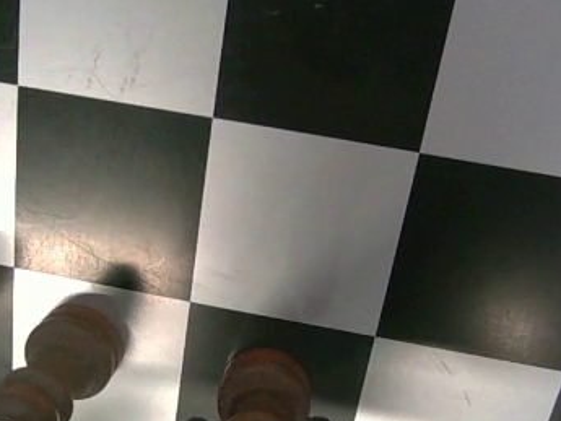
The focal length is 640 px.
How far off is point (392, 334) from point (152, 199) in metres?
0.04

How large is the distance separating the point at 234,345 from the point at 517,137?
0.184ft

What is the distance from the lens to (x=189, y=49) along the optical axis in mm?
95

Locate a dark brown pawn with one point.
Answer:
[259, 410]

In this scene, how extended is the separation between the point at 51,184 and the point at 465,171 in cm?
6.6

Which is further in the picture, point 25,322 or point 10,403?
point 25,322

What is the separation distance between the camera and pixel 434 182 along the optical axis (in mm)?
98

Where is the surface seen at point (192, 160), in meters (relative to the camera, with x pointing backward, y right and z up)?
(-0.100, -0.014, 0.008)

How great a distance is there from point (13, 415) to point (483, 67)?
83 millimetres

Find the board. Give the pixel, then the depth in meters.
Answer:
[300, 213], 0.101 meters

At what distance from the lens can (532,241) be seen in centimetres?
9.9

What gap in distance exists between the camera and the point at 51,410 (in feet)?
0.29

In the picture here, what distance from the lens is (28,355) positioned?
102mm

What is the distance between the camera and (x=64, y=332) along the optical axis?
0.10 meters

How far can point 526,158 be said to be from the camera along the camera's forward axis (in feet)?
0.31

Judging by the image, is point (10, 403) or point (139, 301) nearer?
point (10, 403)

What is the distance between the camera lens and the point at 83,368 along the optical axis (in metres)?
0.10

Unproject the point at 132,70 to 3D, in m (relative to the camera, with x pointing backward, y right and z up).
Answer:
(-0.096, -0.023, 0.021)
